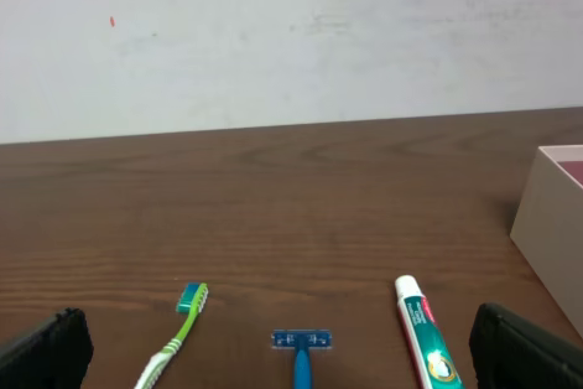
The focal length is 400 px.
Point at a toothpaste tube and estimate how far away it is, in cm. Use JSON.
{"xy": [438, 379], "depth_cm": 23.5}
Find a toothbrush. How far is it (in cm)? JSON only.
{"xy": [194, 295], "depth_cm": 32.0}
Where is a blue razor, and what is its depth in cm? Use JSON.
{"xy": [301, 340], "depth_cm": 27.9}
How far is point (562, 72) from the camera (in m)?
0.574
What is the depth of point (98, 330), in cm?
30.6
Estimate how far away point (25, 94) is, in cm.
59.3
